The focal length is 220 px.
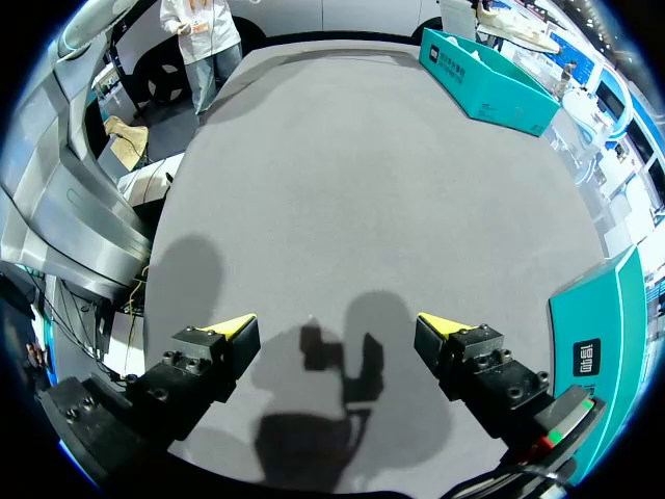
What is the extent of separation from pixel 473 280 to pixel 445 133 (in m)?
0.28

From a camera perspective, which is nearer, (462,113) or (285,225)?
(285,225)

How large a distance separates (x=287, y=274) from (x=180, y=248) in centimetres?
17.2

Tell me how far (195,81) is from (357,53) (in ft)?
3.07

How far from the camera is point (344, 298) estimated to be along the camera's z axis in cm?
23.3

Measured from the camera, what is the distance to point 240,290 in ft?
0.78

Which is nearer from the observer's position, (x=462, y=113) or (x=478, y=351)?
(x=478, y=351)

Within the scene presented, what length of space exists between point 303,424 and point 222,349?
7.29 inches

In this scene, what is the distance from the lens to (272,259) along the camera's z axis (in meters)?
0.25

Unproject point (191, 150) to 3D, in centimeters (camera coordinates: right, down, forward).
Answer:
(-29.3, -17.9, 34.7)

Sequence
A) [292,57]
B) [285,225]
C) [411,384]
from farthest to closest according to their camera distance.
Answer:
[292,57] → [285,225] → [411,384]

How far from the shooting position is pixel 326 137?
13.32 inches

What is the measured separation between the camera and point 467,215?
0.899 feet

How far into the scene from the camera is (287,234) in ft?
0.88

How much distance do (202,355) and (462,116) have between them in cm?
56.0

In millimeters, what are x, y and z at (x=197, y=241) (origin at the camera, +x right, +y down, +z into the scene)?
(-194, 3, 264)

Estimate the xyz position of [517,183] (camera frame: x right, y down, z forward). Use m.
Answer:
(0.342, -0.106, 0.303)

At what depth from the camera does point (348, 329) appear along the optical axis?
0.22m

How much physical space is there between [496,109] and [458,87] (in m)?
0.11

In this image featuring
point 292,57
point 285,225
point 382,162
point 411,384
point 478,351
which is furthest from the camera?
point 292,57

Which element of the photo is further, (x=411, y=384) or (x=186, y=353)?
(x=411, y=384)

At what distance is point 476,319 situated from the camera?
21.5 cm

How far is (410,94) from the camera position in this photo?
0.41 meters
